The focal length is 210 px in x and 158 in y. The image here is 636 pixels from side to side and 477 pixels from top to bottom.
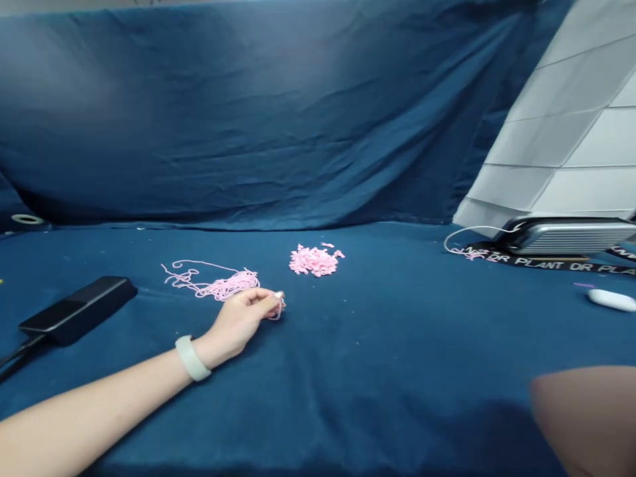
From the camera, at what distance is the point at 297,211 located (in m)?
0.680

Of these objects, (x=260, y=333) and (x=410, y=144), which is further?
(x=410, y=144)

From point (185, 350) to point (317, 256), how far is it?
0.339m

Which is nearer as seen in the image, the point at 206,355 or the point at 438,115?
the point at 206,355

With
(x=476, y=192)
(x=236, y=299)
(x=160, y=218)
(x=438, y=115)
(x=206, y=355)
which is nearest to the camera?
(x=206, y=355)

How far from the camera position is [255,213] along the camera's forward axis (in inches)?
26.78

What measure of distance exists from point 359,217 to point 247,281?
1.608ft

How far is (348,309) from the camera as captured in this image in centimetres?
36.0

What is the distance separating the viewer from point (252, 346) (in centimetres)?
26.7

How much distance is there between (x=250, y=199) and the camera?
649mm

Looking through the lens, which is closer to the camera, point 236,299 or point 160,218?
point 236,299

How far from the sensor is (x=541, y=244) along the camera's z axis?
0.556 metres

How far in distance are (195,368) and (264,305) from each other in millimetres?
108

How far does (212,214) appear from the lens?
67.8cm

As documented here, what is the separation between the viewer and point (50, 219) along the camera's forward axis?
1.901 feet

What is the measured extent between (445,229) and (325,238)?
0.414 m

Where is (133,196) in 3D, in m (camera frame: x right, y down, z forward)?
(-0.572, -0.176, 0.559)

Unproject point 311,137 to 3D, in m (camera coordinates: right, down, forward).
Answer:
(-0.020, -0.367, 0.571)

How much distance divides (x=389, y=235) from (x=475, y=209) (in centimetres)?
28.7

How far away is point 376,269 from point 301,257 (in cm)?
16.9

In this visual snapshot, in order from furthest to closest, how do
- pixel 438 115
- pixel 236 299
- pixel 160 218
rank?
1. pixel 160 218
2. pixel 438 115
3. pixel 236 299

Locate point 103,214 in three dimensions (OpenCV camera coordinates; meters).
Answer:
(-0.725, -0.108, 0.592)

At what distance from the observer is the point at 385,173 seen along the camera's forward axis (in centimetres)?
65.4
